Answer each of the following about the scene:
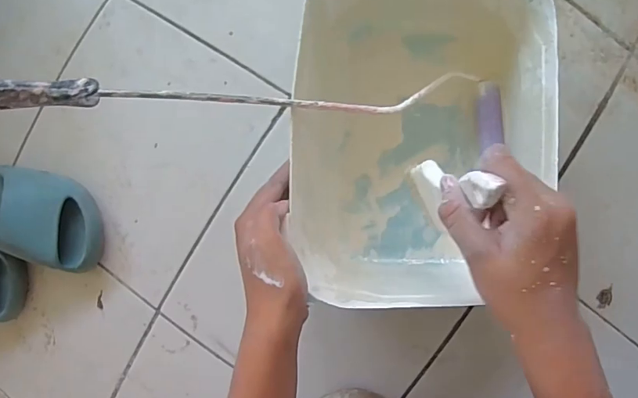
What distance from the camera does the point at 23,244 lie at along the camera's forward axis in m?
0.513

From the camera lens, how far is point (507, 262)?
27.4 cm

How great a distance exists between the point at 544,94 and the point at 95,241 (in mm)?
519

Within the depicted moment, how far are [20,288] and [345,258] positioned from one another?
1.506ft

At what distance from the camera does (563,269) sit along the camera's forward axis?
0.876ft

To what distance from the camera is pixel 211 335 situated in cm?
55.3

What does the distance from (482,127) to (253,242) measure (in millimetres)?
278

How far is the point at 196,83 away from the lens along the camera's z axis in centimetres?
55.7

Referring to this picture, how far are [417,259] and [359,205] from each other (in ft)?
0.284

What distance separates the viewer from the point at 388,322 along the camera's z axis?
509 mm

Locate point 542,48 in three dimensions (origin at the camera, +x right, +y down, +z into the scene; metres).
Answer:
(0.200, -0.141, 0.389)

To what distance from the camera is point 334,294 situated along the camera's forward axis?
406 millimetres

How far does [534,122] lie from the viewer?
0.408 metres

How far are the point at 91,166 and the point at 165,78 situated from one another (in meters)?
0.150

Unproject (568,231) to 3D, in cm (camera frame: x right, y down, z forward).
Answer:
(15.1, 1.8, 26.4)

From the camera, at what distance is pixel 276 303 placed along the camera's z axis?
0.354 m

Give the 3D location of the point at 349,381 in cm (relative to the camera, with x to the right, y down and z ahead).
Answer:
(3.3, 20.8, 52.0)

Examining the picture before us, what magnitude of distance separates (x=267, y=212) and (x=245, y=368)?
12.3cm
